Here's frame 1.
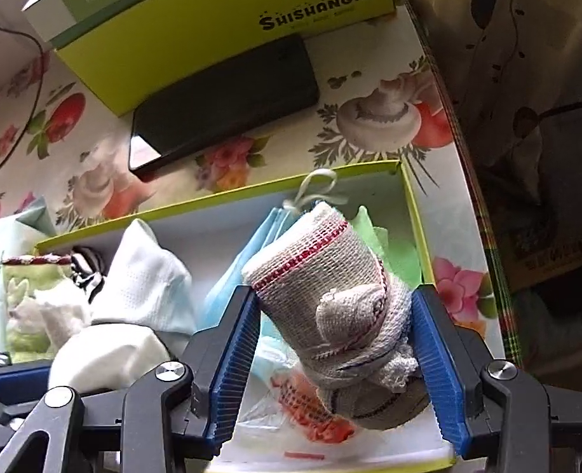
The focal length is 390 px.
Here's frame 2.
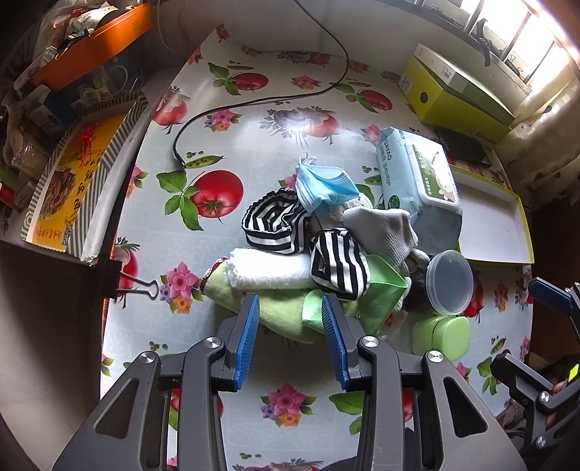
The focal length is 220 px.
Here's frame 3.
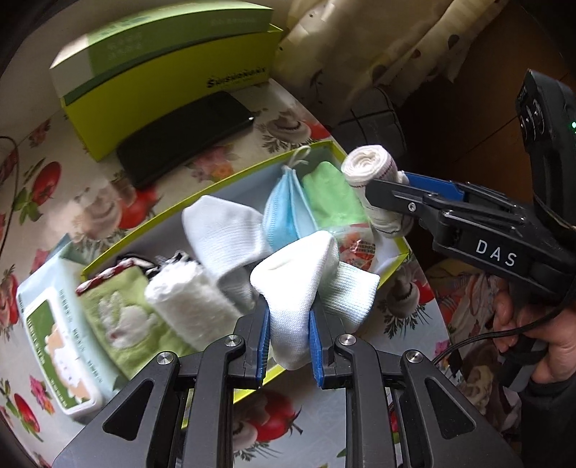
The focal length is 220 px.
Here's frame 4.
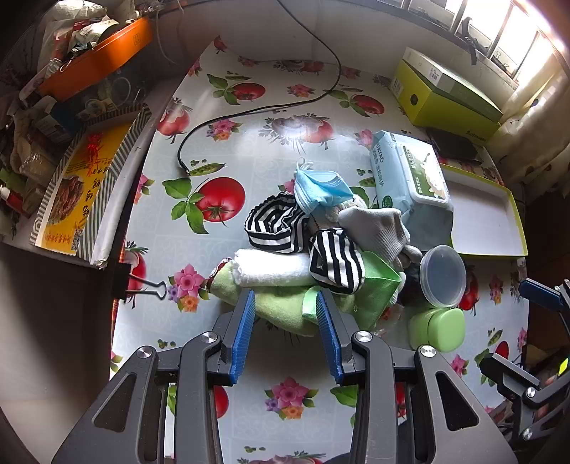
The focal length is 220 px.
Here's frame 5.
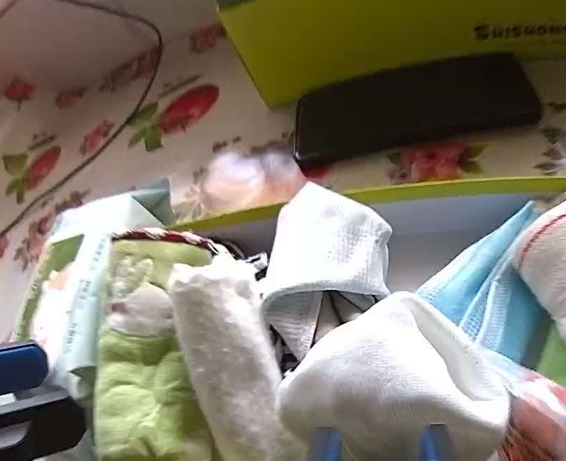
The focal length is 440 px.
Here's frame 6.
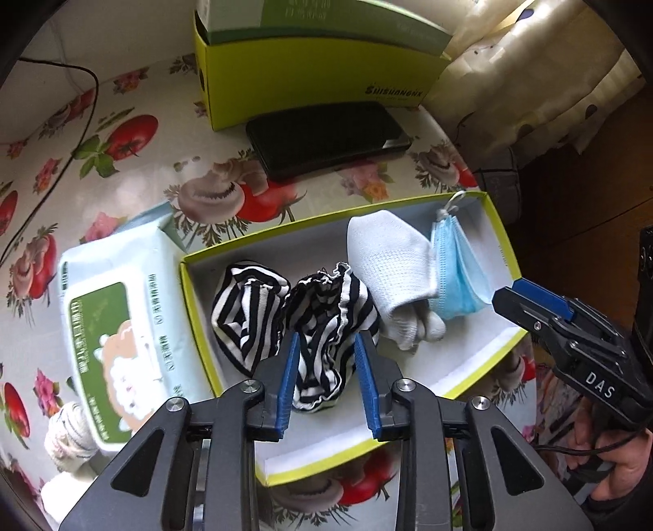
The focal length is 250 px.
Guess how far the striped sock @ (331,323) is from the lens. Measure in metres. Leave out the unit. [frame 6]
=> 0.141
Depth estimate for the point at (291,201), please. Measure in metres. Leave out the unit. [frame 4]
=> 0.250
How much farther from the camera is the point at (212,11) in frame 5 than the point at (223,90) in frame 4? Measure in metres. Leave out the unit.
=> 0.118
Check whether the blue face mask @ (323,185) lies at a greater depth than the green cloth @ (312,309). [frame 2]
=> Yes.
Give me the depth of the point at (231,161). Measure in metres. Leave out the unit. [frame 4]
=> 0.299
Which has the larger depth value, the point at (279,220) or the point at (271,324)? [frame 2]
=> point at (279,220)
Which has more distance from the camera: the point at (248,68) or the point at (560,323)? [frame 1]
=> point at (560,323)
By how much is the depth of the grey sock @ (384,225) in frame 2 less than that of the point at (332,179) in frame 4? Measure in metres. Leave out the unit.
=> 0.033
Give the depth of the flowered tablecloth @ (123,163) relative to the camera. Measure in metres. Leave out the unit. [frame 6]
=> 0.168
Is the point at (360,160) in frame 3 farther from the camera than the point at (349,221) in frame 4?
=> No.
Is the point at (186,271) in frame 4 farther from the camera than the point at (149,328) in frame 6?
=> Yes.
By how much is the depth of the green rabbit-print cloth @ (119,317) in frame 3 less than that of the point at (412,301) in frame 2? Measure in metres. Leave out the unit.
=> 0.126
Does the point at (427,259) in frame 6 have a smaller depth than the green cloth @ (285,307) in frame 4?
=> Yes.
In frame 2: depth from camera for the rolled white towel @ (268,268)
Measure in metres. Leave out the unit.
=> 0.183
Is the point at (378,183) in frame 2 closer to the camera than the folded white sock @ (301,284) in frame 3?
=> No.
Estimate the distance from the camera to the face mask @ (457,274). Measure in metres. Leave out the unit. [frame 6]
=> 0.184
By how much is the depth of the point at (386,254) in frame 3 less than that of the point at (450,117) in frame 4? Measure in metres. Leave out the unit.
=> 0.074
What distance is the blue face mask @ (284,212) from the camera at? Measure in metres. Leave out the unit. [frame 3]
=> 0.190
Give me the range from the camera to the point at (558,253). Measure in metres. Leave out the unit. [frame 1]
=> 0.423
